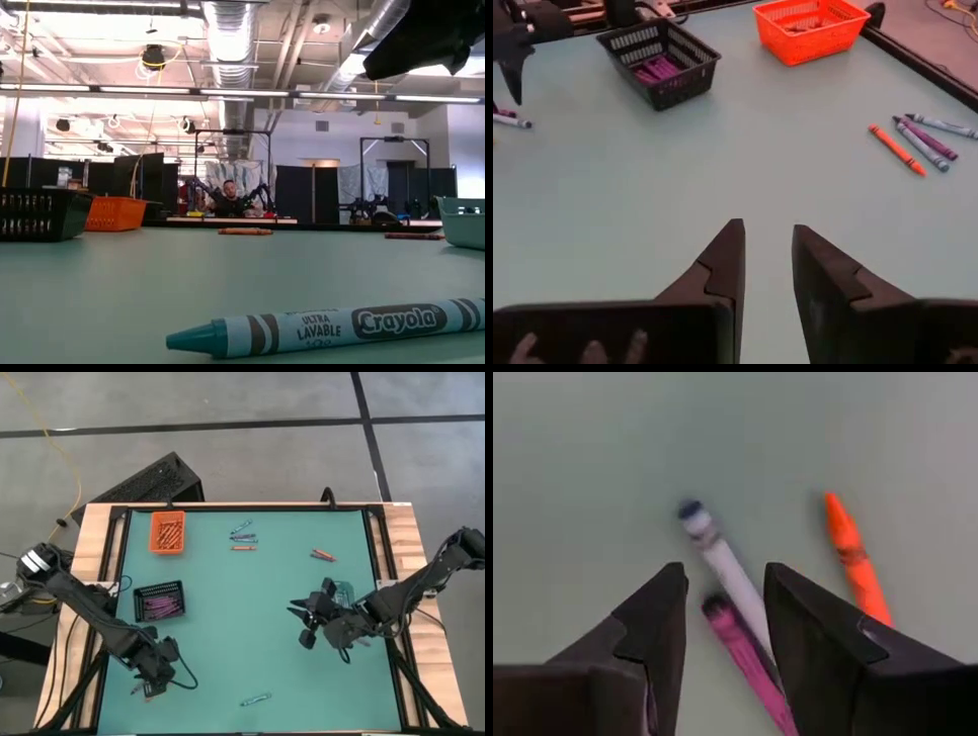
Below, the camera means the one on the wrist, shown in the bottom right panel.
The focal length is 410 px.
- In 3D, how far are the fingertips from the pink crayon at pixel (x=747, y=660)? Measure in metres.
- about 0.029 metres
